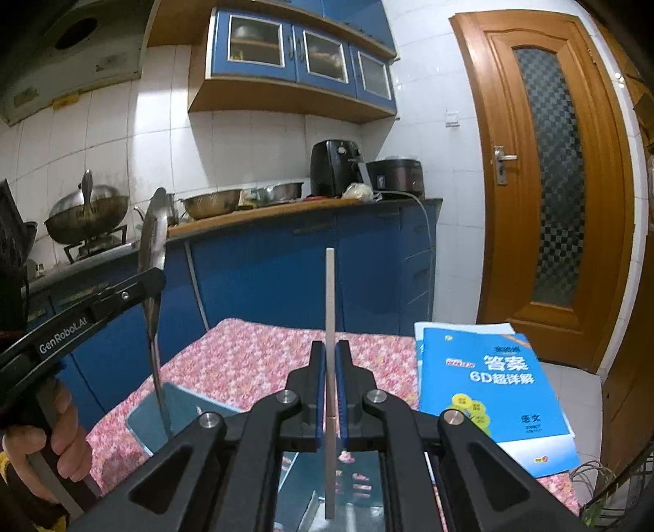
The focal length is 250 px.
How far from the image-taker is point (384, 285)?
1056 mm

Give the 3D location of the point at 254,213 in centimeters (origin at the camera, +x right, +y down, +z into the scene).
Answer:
(-18.4, -17.8, 59.1)

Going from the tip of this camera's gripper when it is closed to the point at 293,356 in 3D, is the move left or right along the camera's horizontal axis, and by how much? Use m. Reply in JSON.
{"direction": "left", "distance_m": 0.055}

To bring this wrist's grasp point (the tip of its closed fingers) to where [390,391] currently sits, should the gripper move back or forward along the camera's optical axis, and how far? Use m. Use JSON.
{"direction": "forward", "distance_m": 0.161}

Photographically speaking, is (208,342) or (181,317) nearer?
(208,342)

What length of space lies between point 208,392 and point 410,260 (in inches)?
41.70

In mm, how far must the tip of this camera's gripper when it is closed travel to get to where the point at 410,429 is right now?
75

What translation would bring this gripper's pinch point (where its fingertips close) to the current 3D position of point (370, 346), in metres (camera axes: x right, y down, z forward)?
(0.067, 0.062, 0.257)

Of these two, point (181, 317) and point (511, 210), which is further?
point (511, 210)

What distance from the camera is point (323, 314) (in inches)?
33.27

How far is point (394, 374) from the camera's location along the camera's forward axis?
1.045 ft

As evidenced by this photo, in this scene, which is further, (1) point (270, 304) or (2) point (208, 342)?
(1) point (270, 304)

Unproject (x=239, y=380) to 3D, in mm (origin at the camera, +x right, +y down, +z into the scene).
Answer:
(-128, 138, 330)

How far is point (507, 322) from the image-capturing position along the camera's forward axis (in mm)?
1040

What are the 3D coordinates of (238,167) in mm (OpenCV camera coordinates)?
(-413, -539, 1013)

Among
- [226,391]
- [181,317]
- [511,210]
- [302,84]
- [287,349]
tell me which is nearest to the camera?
[226,391]

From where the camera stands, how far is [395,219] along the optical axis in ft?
3.332

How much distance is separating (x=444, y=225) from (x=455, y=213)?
100 mm

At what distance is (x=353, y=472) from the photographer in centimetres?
13.6

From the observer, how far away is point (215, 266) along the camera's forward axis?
569mm

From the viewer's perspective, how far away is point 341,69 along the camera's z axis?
888 millimetres

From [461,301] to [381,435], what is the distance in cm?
148.4

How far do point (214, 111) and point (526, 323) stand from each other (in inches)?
71.07

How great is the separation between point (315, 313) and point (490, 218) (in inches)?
37.17

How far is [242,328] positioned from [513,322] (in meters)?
1.245

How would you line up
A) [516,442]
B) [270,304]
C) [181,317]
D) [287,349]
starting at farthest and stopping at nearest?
[270,304]
[181,317]
[287,349]
[516,442]

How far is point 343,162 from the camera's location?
0.997m
